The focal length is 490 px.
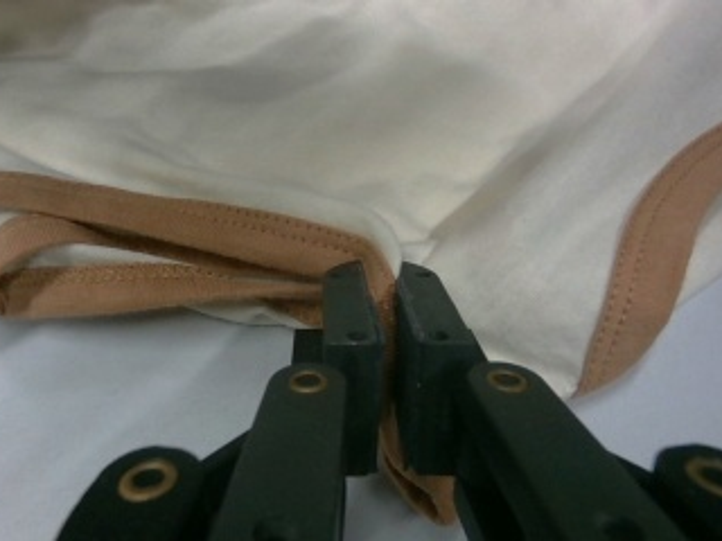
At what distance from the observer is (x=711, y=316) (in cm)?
10.4

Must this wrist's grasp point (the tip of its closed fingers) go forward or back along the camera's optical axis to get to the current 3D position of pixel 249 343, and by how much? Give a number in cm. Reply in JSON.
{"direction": "back", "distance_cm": 2.1}

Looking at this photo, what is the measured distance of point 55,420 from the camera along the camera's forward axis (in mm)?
99

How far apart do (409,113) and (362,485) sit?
103 mm

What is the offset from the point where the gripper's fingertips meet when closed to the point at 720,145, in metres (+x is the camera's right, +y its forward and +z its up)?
(0.096, 0.026, 0.042)

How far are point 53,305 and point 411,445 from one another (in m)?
0.073

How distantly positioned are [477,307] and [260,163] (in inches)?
2.73

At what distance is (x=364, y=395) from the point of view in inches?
3.07

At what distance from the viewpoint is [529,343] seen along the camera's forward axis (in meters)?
0.099

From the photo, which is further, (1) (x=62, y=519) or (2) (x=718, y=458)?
(1) (x=62, y=519)

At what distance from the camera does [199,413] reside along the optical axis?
103 millimetres

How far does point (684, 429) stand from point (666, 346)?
0.021m

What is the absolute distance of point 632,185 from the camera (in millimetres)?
128

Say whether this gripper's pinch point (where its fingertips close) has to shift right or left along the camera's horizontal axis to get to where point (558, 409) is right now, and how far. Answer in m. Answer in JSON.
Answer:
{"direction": "right", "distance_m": 0.022}

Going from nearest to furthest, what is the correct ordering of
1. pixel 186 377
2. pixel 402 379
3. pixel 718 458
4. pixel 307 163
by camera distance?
pixel 718 458 < pixel 402 379 < pixel 186 377 < pixel 307 163

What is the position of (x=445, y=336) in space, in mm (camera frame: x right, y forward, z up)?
(14, 80, -11)

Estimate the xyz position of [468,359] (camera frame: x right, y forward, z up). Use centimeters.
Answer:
(1.7, 7.9, -1.4)

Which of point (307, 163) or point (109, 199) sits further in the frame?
point (307, 163)

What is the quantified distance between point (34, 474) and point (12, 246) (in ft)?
0.150

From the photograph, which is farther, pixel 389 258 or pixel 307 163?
pixel 307 163

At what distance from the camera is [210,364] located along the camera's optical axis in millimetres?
91

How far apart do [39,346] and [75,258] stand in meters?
0.025

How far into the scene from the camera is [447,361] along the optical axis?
78 mm

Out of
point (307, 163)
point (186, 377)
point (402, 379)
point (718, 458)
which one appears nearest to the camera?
point (718, 458)

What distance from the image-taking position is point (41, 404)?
0.100 m

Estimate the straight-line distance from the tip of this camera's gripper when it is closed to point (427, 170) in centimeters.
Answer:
4.2

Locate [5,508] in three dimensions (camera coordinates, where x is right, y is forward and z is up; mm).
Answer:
(-69, 90, -46)
